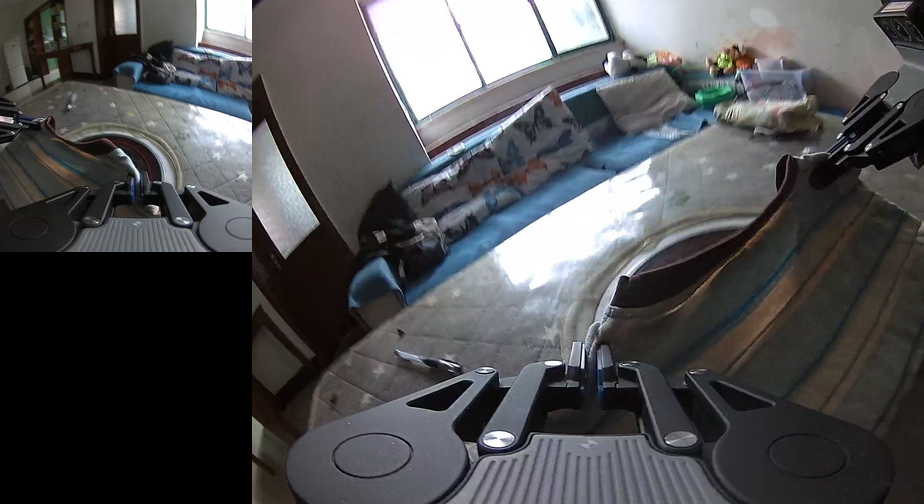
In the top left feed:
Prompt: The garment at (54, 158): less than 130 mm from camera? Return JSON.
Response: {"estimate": false}

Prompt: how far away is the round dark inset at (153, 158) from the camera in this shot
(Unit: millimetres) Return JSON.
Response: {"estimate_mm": 294}

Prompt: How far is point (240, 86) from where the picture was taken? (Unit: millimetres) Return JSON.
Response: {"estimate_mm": 1248}

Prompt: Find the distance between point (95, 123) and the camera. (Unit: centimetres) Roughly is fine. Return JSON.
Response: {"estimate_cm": 41}

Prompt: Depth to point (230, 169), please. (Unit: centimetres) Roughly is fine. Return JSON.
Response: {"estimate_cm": 24}

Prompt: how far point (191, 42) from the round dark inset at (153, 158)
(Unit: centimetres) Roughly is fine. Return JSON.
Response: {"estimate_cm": 188}

